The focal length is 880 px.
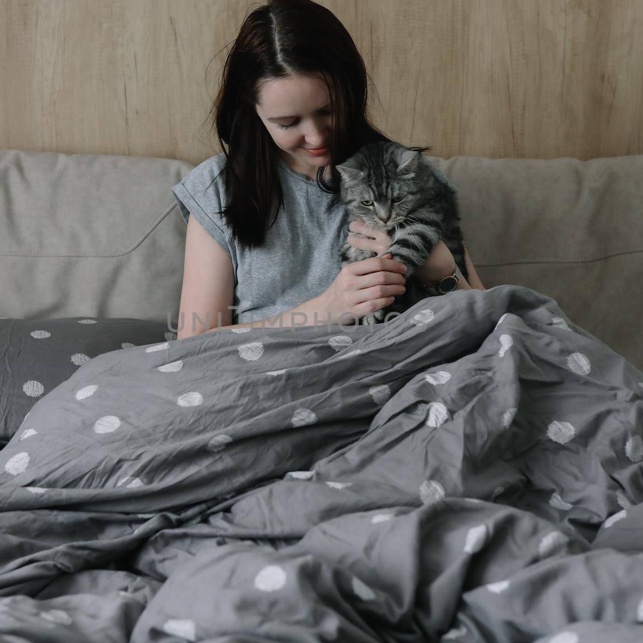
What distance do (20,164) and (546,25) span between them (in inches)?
51.5

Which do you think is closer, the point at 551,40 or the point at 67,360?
the point at 67,360

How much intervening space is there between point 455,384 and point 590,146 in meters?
1.33

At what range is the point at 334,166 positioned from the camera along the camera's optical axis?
5.42 feet

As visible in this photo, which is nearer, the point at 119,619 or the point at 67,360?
the point at 119,619

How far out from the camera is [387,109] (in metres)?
2.20

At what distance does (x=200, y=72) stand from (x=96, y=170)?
0.39 m

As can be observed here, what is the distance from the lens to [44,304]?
5.98 ft

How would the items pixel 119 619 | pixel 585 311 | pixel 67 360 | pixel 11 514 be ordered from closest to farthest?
pixel 119 619
pixel 11 514
pixel 67 360
pixel 585 311

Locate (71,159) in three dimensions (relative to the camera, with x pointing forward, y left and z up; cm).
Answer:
(195, 56, 36)

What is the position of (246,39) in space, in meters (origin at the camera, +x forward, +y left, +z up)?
(1.55, 0.13, 0.50)

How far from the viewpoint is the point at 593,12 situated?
2.19 metres

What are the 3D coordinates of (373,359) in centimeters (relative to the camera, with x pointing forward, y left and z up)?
(121, -7, -5)

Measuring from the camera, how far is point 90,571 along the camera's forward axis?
1.00 metres

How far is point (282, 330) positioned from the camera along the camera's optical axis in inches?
50.4

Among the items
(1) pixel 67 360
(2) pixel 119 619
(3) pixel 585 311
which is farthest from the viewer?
(3) pixel 585 311

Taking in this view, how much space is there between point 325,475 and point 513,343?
12.5 inches

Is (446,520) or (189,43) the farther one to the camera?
(189,43)

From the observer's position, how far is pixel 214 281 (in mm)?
1685

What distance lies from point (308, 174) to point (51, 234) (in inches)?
22.6

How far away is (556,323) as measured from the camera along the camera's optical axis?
1.28 meters

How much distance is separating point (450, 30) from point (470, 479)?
4.77ft

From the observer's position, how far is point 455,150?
225cm
